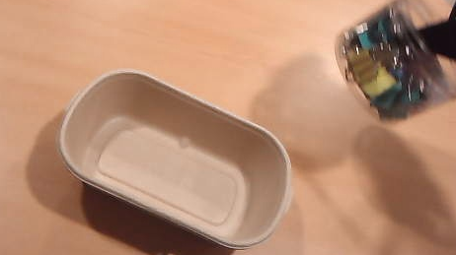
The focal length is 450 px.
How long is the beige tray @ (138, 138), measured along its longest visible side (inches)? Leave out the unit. 7.3
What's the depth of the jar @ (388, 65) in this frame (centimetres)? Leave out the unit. 36.1
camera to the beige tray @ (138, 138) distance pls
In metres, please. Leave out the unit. 0.407
